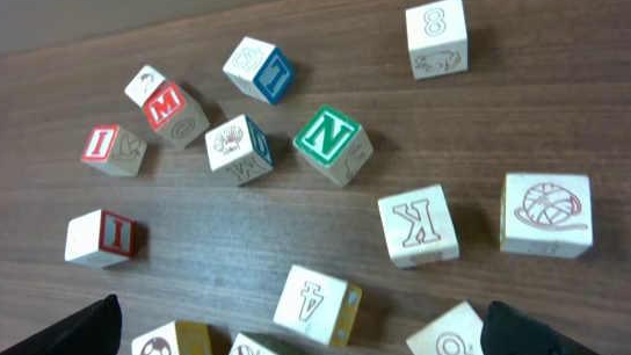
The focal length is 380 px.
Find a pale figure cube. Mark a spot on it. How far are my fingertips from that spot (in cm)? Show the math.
Where the fingertips would meet: pixel (300, 319), depth: about 9.5 cm
Pale figure cube: pixel (545, 200), depth: about 15.3 cm
Forward = object depth - fingertip depth = 15.3 - 9.5 = 5.8 cm
Right of the fingertips: about 10.1 cm
Down from the fingertips: about -2.7 cm
Straight-line distance = sqrt(forward^2 + right^2 + down^2) = sqrt(5.8^2 + 10.1^2 + (-2.7)^2) = 12.0 cm
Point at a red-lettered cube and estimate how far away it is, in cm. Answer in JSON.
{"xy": [100, 246], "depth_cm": 24.4}
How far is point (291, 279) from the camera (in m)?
0.183
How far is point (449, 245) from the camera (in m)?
0.162
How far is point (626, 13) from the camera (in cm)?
19.8
